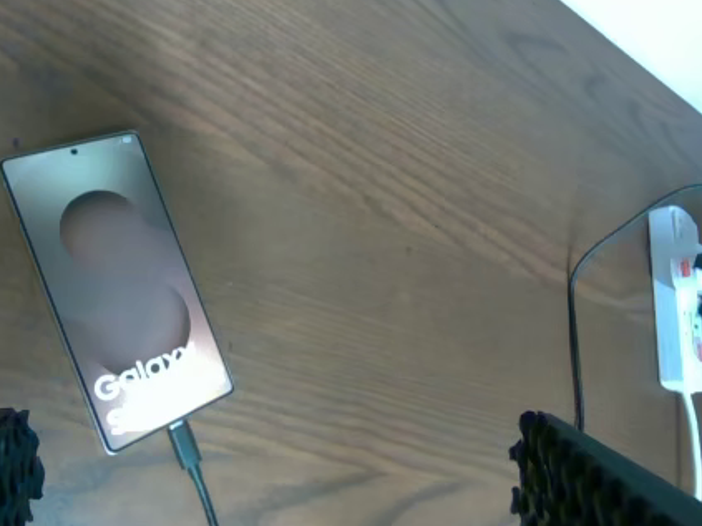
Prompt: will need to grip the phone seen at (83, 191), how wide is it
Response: approximately 7.4 centimetres

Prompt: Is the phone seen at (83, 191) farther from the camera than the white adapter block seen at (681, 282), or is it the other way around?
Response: the white adapter block

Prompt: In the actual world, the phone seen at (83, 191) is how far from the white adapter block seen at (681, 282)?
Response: approximately 61.3 centimetres

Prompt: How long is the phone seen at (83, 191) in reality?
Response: approximately 15.9 centimetres

